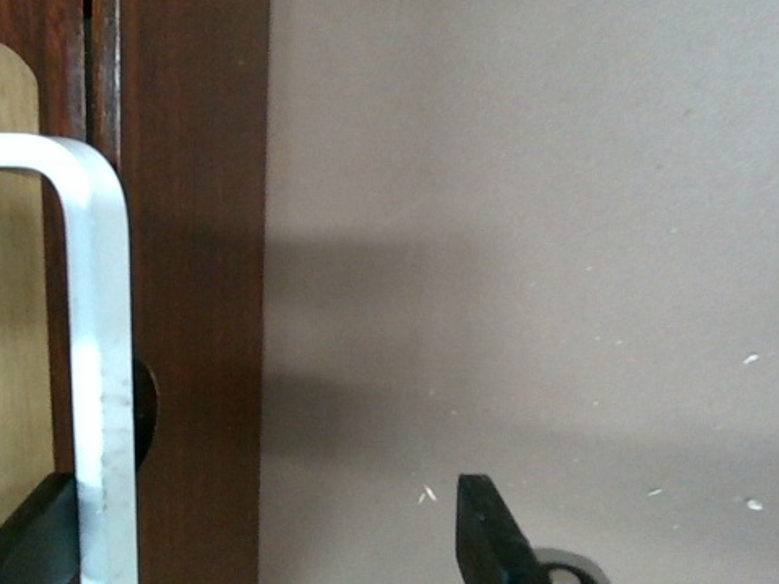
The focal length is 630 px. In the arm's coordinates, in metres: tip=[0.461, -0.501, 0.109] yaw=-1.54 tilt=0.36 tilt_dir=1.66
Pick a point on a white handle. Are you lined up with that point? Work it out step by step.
White handle: at (80, 173)
Going straight down, the gripper lands at: (384, 381)
Offset right in the image ~ -0.024 m
Offset up in the image ~ 0.086 m
Image right, in the arm's axes = (cos(yaw), sin(yaw)) = (cos(-1.54), sin(-1.54)) = (0.031, -1.000)
Image up, in the arm's axes = (-sin(yaw), cos(yaw)) = (1.000, 0.031)
Move = offset right * image right + offset up * image up = -0.024 * (0.031, -1.000) + 0.086 * (1.000, 0.031) = (0.085, 0.027) m
Goal = tip + move = (0.461, -0.501) + (0.085, 0.027) = (0.546, -0.474) m
Length of the move = sqrt(0.085**2 + 0.027**2) = 0.089 m
Lined up (within 0.02 m)? 0.089 >= 0.02, so no
